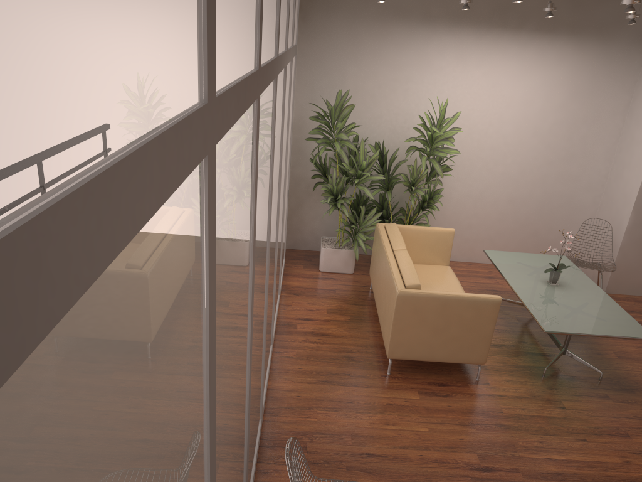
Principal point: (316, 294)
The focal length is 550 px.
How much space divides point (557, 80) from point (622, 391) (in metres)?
3.69

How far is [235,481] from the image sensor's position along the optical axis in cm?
230

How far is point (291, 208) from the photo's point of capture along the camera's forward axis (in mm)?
7095

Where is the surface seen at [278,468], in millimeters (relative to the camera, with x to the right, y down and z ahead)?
(-259, 1151, 3670)

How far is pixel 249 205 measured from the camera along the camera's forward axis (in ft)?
6.86

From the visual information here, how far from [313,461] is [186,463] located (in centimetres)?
273

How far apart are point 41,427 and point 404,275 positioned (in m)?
4.36

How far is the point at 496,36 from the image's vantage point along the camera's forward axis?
622cm

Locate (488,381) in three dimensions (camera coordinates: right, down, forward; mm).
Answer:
(1494, 757, 4815)

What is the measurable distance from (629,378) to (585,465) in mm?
1534

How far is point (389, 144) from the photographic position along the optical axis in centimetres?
674

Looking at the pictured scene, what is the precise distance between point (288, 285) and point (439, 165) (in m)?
2.13

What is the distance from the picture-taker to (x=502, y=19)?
6.15 meters

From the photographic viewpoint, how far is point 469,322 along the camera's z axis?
4.56 meters

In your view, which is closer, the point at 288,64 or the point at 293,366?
the point at 288,64

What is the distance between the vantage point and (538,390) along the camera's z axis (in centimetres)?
475

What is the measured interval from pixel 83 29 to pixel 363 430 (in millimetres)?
3847

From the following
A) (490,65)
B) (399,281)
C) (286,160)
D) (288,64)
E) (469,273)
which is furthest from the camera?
(469,273)

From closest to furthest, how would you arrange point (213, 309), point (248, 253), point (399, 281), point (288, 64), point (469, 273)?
point (213, 309) → point (248, 253) → point (288, 64) → point (399, 281) → point (469, 273)

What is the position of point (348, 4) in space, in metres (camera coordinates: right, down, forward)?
(0.35, -3.20, 6.09)

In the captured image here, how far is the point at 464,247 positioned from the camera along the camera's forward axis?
24.0 ft

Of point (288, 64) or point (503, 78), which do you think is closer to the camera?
point (288, 64)

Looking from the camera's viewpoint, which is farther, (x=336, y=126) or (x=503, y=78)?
(x=503, y=78)
